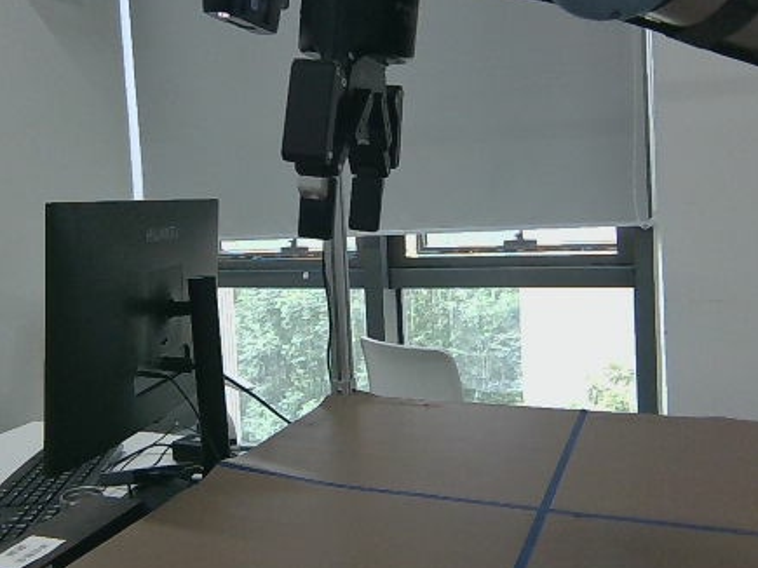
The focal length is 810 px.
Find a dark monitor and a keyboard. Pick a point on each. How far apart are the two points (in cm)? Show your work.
Dark monitor: at (133, 351), depth ≈ 107.9 cm
Keyboard: at (23, 500), depth ≈ 116.5 cm
Difference across the image ≈ 28.9 cm
Depth difference = 116.5 - 107.9 = 8.6 cm
Distance = sqrt(difference across the image^2 + depth difference^2) = sqrt(28.9^2 + 8.6^2) = 30.2 cm
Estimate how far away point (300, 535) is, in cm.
80.9
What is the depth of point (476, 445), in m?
1.058
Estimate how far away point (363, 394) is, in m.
1.339
